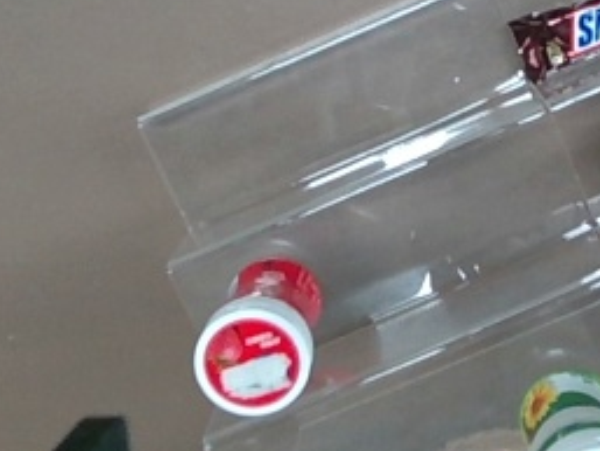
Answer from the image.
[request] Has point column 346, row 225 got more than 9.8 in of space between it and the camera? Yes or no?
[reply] yes
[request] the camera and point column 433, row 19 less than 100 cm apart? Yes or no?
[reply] yes
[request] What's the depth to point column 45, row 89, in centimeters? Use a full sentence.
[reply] From where the picture was taken, point column 45, row 89 is about 60.4 cm away.
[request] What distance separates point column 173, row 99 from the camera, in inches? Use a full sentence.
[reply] Point column 173, row 99 appears at a camera distance of 23.3 in.
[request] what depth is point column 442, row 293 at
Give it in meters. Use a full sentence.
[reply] In camera coordinates, point column 442, row 293 has a depth of 0.605 m.
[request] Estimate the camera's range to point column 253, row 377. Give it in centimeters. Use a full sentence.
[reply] Point column 253, row 377 lies at roughly 41.5 cm from the camera.
